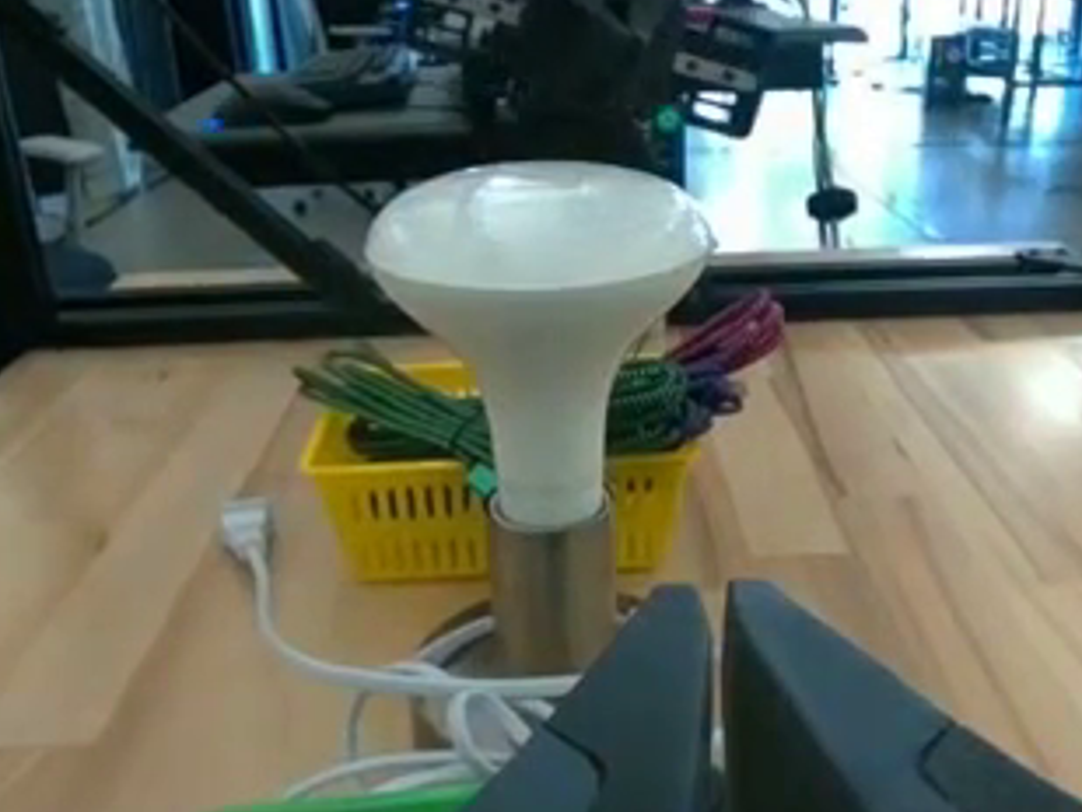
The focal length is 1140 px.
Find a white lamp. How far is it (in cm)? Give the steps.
Pixel: (533, 257)
Edge pixels: (471, 370), (713, 245)
Size in pixels = sqrt((713 - 471)^2 + (370 - 245)^2) = 272 px
Actual size: about 7.1 cm
Distance = focal length * actual size / size in pixels = 1140 * 7.1 / 272 = 29.8 cm
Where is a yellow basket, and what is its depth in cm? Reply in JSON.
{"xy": [400, 502], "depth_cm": 43.0}
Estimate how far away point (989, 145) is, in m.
5.146
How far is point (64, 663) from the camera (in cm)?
41.1
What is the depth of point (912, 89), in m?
4.867
